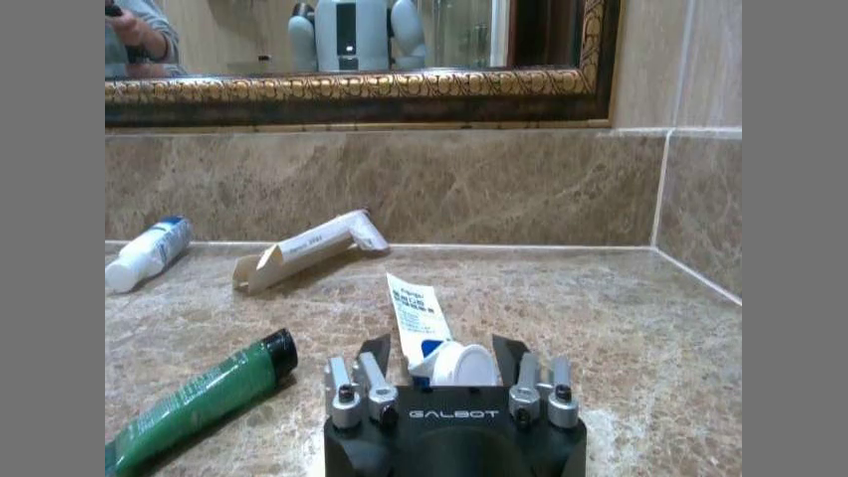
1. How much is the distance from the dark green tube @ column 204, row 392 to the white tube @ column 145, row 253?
268mm.
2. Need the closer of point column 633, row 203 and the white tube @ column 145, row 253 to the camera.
The white tube @ column 145, row 253.
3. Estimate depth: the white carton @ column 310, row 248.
359mm.
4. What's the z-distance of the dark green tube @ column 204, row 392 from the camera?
191mm.
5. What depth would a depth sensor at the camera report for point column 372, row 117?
438mm.
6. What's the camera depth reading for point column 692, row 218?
378mm.
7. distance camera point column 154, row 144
469mm.
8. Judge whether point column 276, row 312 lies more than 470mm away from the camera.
Nope.
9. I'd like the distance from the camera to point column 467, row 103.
423mm.
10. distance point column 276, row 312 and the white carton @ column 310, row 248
67mm.
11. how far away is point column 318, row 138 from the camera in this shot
452mm.
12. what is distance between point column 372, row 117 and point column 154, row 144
325mm.
